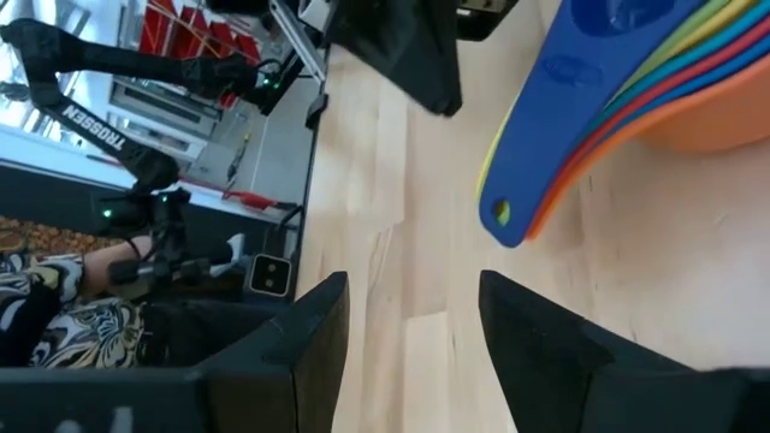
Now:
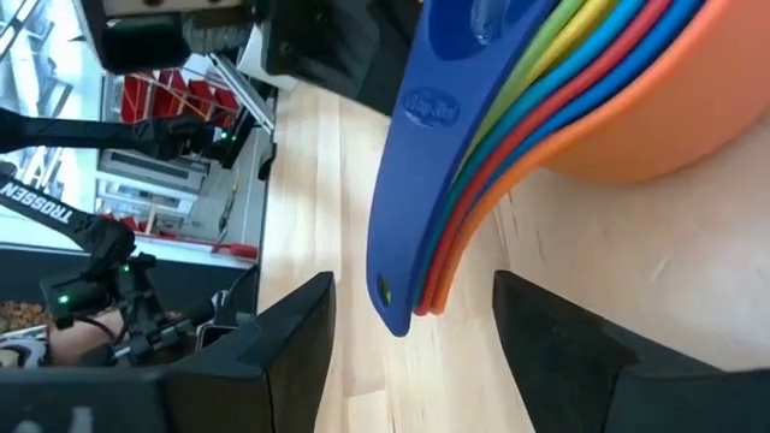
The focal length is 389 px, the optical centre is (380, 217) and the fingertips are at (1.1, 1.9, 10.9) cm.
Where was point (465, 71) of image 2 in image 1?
[610, 45]
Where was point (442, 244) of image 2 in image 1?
[559, 182]
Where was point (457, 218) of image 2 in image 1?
[573, 162]
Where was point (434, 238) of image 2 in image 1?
[556, 176]
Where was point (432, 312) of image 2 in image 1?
[528, 239]
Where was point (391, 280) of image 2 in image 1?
[511, 203]
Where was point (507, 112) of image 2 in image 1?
[640, 80]
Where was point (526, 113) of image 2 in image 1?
[655, 83]
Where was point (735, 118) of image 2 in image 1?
out of view
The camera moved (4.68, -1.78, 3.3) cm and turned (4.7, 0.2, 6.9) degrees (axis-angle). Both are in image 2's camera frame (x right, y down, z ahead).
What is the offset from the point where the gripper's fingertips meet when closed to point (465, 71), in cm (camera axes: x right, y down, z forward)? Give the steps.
Match in image 1: (610, 45)
Lens distortion: small
With the camera's turn undone = (610, 45) rotated by (-4.7, -0.2, -6.9) degrees = (581, 57)
Parallax in x = 581 - 465 = 116 px
Pixels from centre = 581 - 380 = 201 px
Depth = (focal length * move right - pixels from centre * move ahead) / parallax = (389 * 4.68 - 201 * 3.3) / 116 = (1820.52 - 663.3) / 116 = 1157.22 / 116 = 10.0 cm
Right of the camera = (x - centre x) * depth / focal length = (465 - 380) * 10.0 / 389 = 2.2 cm
Down from the camera = (y - centre y) * depth / focal length = (71 - 217) * 10.0 / 389 = -3.8 cm
Offset = (right, down, depth) - fingertips = (2.2, -3.8, 10.0) - (1.1, 1.9, 10.9) = (1.1, -5.7, -0.9) cm
Between the fingers? no
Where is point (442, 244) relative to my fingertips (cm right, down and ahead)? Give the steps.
Match in image 1: (559, 182)
Lens distortion: small
With the camera's turn undone = (559, 182) rotated by (-4.7, -0.2, -6.9) degrees = (553, 193)
Parallax in x = 553 - 442 = 111 px
Pixels from centre = 553 - 380 = 173 px
Depth = (focal length * move right - pixels from centre * move ahead) / parallax = (389 * 4.68 - 173 * 3.3) / 111 = (1820.52 - 570.9) / 111 = 1249.62 / 111 = 11.3 cm
Right of the camera = (x - centre x) * depth / focal length = (442 - 380) * 11.3 / 389 = 1.8 cm
Down from the camera = (y - centre y) * depth / focal length = (244 - 217) * 11.3 / 389 = 0.8 cm
Offset = (right, down, depth) - fingertips = (1.8, 0.8, 11.3) - (1.1, 1.9, 10.9) = (0.7, -1.1, 0.4) cm
Between the fingers? maybe
